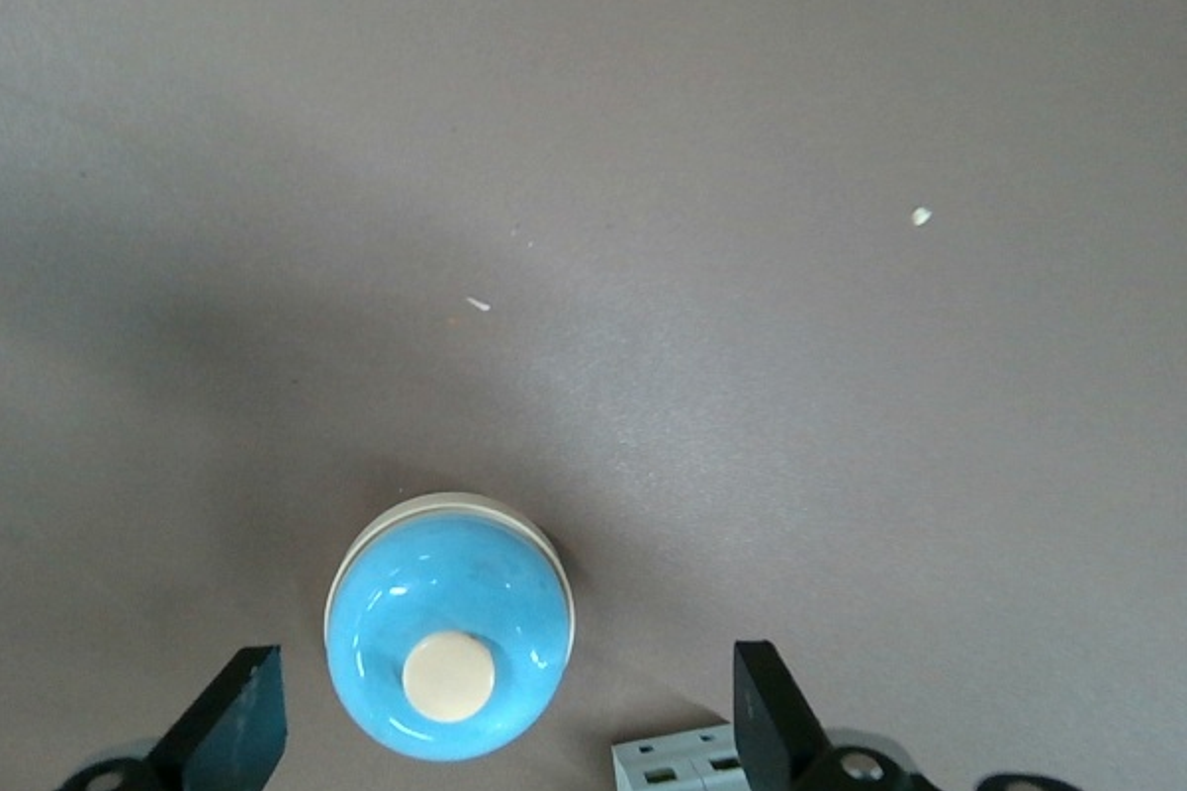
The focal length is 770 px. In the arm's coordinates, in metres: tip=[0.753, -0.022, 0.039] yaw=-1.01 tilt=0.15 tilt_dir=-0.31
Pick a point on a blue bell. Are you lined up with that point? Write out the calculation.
Blue bell: at (450, 623)
Where the gripper would land: (506, 646)
Offset right in the image ≈ -0.013 m
Offset up in the image ≈ 0.006 m
Image right, in the arm's axes = (cos(yaw), sin(yaw)) = (cos(-1.01), sin(-1.01)) = (0.532, -0.847)
Image up, in the arm's axes = (-sin(yaw), cos(yaw)) = (0.847, 0.532)
Move = offset right × image right + offset up × image up = -0.013 × (0.532, -0.847) + 0.006 × (0.847, 0.532) = (-0.002, 0.014) m
Goal = tip + move = (0.753, -0.022) + (-0.002, 0.014) = (0.751, -0.008) m
Length of the move = √((-0.002)² + 0.014²) = 0.014 m
Lined up (within 0.02 m)? 0.014 < 0.02, so yes
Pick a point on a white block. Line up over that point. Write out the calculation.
White block: at (683, 782)
Where the gripper would land: (506, 646)
Offset right in the image ≈ 0.043 m
Offset up in the image ≈ -0.040 m
Image right, in the arm's axes = (cos(yaw), sin(yaw)) = (cos(-1.01), sin(-1.01)) = (0.532, -0.847)
Image up, in the arm's axes = (-sin(yaw), cos(yaw)) = (0.847, 0.532)
Move = offset right × image right + offset up × image up = 0.043 × (0.532, -0.847) + (-0.040) × (0.847, 0.532) = (-0.011, -0.058) m
Goal = tip + move = (0.753, -0.022) + (-0.011, -0.058) = (0.742, -0.080) m
Length of the move = √((-0.011)² + (-0.058)²) = 0.059 m
Lined up before moving (within 0.02 m)? 0.059 ≥ 0.02, so no
